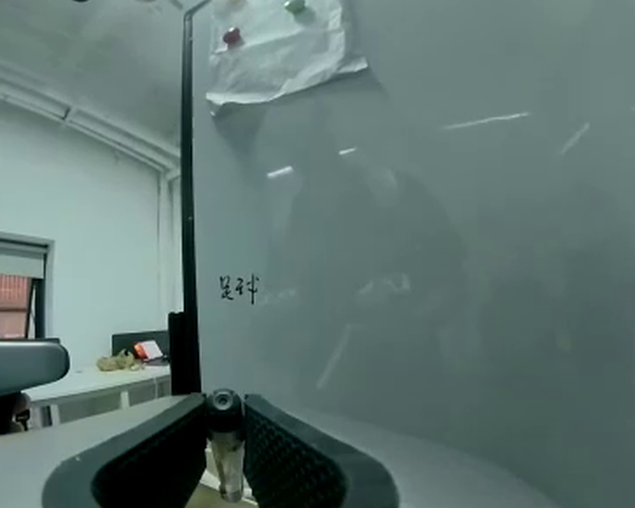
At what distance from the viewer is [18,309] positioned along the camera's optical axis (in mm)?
1138

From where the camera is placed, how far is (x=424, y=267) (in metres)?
0.222

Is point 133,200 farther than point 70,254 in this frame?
Yes

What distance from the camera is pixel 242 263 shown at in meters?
0.266

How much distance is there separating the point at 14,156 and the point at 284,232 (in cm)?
244.3

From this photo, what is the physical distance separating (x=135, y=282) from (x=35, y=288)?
2.940 ft

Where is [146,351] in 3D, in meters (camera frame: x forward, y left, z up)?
(1.725, 1.338, -0.795)

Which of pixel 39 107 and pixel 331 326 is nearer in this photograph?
pixel 331 326

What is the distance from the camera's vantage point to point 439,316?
0.700 feet

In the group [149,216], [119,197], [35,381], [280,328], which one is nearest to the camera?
[35,381]

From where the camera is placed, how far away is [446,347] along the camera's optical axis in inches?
8.18

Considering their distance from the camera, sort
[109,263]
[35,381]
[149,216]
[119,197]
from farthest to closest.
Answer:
[149,216] > [119,197] > [109,263] > [35,381]

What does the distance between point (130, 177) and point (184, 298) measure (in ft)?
8.601

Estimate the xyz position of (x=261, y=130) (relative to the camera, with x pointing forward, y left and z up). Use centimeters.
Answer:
(28.2, 5.6, 14.0)

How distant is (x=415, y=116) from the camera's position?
23.9cm

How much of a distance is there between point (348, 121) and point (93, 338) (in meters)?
2.315

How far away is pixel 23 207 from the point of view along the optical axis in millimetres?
1153

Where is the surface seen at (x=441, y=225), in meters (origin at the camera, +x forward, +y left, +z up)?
(0.223, -0.102, 0.024)

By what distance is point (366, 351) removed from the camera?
0.223 m

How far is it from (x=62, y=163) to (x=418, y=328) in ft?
8.583

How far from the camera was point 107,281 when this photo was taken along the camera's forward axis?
5.745ft

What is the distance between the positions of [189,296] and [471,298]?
278mm
